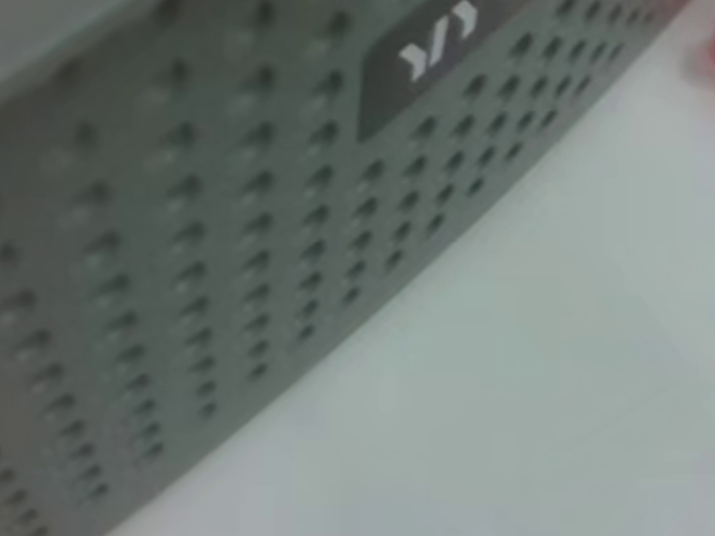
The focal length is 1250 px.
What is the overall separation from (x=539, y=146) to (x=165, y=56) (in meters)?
0.140

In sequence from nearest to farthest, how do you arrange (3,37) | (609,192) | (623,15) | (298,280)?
(3,37) < (298,280) < (623,15) < (609,192)

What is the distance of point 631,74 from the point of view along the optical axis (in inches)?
11.03

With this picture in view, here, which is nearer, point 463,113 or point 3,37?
point 3,37

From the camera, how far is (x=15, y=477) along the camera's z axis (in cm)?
15.8

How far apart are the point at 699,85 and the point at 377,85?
15.1 cm

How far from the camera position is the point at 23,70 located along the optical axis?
8.5 centimetres

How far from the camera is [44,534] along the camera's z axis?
187 millimetres

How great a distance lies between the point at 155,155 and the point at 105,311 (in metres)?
0.025

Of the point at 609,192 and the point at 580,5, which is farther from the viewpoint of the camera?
the point at 609,192

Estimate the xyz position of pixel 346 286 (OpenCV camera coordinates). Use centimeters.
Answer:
(-0.2, 0.3, 20.6)

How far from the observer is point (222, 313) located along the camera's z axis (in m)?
0.169

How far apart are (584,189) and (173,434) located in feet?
0.370

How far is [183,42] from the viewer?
112 mm

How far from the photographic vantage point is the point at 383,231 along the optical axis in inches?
7.79

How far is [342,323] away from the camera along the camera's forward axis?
226mm

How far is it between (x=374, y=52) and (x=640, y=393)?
4.98 inches

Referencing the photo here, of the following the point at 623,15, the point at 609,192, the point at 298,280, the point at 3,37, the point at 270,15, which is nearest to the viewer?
the point at 3,37

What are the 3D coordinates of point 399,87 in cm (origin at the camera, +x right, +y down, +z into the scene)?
(0.5, -2.2, 15.6)

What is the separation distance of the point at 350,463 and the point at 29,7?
16.1 cm

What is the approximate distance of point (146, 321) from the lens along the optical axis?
151 mm

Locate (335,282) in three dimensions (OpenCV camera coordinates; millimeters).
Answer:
(-3, 2, 199)
